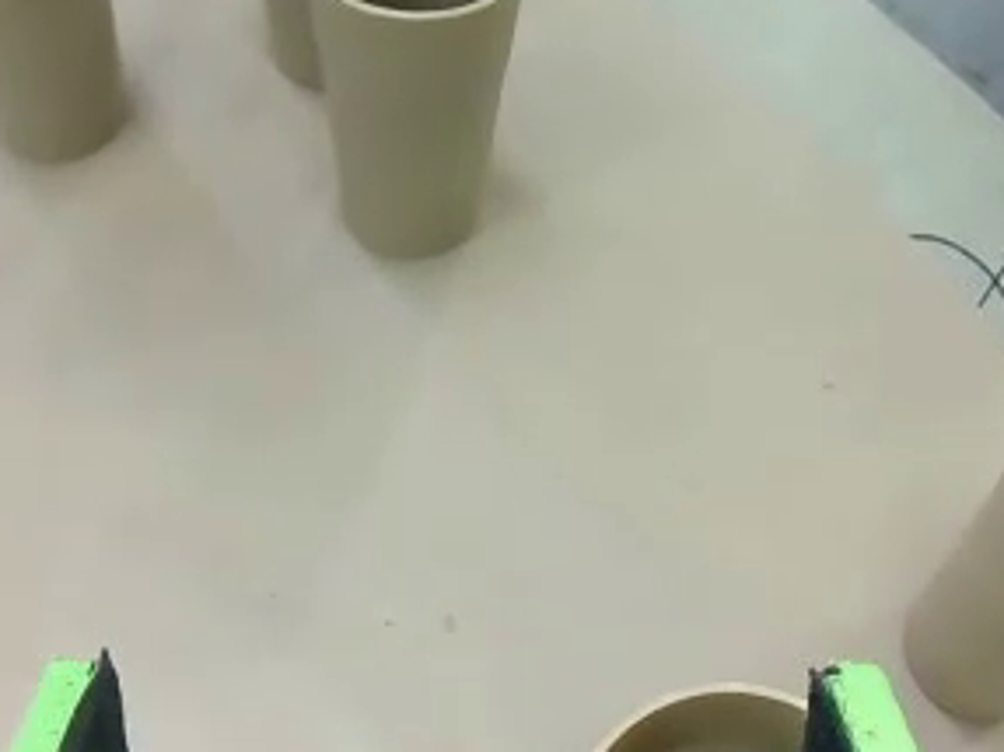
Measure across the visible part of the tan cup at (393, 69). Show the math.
Actual span ≈ 7.3 cm
Opposite edges: (323, 69), (505, 69)
Apparent span = 505 - 323 = 182 px
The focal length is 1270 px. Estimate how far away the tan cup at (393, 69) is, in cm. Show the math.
Depth = focal length × actual span / apparent span = 1270 × 7.3 / 182 = 50.9 cm
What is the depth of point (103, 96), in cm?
61.1
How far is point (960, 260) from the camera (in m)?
1.734
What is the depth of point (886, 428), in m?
0.540
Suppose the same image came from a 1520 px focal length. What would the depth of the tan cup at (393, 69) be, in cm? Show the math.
Depth = focal length × actual span / apparent span = 1520 × 7.3 / 182 = 61.0 cm
